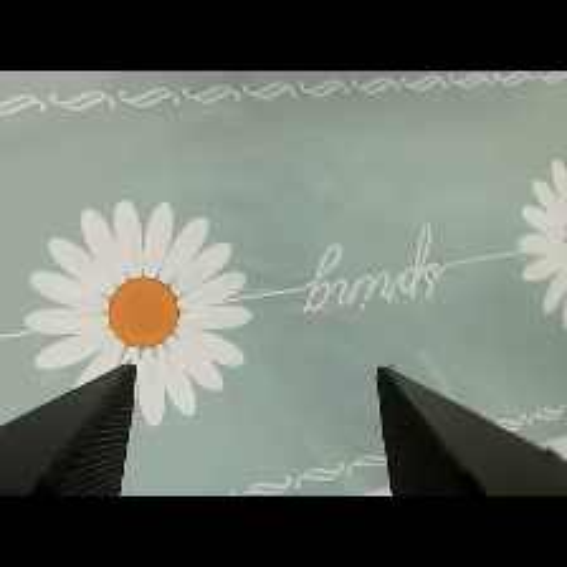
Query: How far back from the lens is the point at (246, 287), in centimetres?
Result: The point at (246, 287) sits about 34.8 centimetres away.
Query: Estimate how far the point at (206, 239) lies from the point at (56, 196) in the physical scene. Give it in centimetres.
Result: The distance is about 8.2 centimetres.
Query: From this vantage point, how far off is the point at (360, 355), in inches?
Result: The point at (360, 355) sits about 14.7 inches away.
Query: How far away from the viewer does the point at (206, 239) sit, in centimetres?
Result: About 34.0 centimetres.
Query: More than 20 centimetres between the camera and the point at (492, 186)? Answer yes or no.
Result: Yes
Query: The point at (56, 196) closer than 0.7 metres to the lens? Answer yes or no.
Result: Yes
